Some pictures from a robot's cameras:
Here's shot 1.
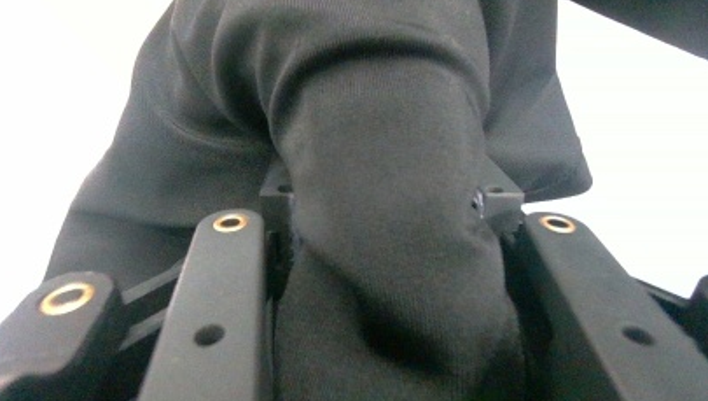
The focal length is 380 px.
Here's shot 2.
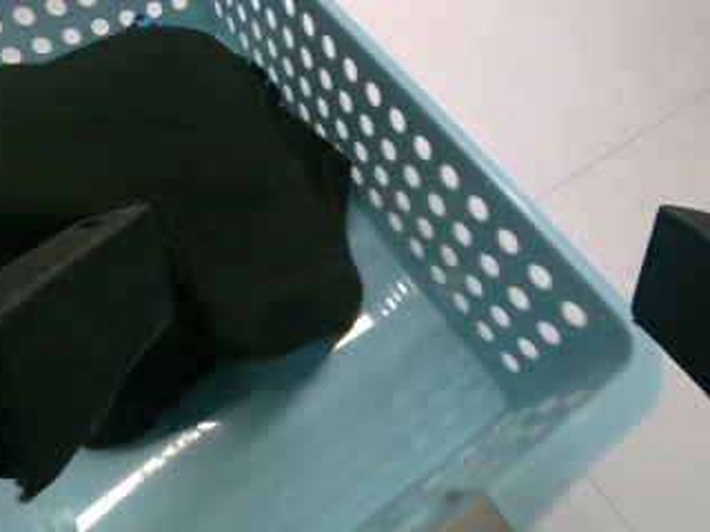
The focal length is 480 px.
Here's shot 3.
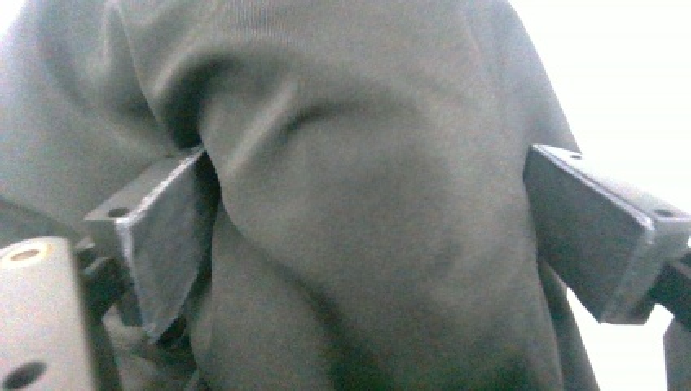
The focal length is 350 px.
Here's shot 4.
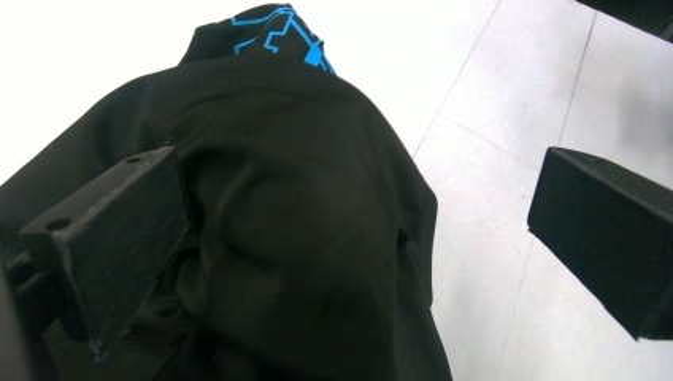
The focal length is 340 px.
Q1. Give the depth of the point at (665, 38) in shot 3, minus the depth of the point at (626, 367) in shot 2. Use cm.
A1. 5.8 cm

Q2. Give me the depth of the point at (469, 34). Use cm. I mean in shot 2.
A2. 30.2 cm

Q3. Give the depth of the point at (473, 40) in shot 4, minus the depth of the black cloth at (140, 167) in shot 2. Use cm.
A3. 16.9 cm

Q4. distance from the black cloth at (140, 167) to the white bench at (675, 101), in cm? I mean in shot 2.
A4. 30.8 cm

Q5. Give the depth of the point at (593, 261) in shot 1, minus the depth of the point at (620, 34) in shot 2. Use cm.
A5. -24.5 cm

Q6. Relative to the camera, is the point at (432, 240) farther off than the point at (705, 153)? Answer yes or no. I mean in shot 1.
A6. no

